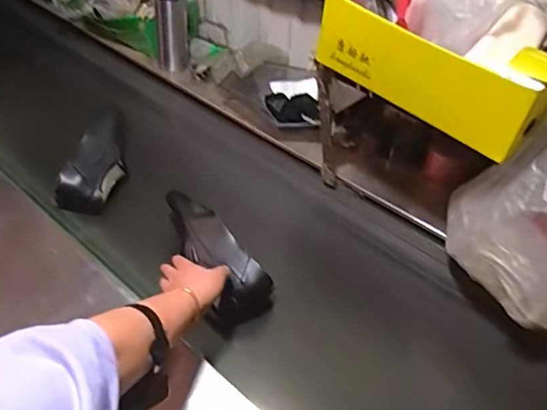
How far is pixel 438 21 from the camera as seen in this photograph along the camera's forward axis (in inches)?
28.68

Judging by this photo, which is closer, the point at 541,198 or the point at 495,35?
the point at 541,198

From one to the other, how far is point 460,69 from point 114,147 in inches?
24.75

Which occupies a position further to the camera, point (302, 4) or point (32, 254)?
point (302, 4)

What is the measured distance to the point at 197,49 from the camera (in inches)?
55.49

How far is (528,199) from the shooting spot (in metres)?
0.637

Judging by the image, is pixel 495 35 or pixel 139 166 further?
pixel 139 166

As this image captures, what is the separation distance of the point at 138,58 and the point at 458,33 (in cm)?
89.7

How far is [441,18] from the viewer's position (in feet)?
2.372

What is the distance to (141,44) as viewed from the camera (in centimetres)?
131.3

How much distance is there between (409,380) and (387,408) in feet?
0.184

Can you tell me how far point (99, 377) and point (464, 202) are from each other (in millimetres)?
638

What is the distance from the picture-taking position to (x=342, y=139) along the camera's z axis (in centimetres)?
109.2

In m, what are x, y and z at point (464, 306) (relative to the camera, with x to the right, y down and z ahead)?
(0.313, 0.167, 0.841)

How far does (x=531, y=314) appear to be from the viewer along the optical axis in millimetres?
701

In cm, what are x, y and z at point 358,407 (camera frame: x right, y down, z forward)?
(13.4, 32.3, 80.7)

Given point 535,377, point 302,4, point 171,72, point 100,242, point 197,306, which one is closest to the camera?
point 197,306

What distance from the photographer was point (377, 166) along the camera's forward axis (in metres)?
1.155

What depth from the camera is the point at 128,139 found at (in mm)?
1046

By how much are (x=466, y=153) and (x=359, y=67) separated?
0.999ft

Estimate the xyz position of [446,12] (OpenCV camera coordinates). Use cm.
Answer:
(24.2, -27.0, 71.5)

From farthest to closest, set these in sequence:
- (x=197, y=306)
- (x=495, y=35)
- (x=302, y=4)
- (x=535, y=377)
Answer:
(x=302, y=4) → (x=535, y=377) → (x=495, y=35) → (x=197, y=306)

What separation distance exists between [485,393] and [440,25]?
0.559m
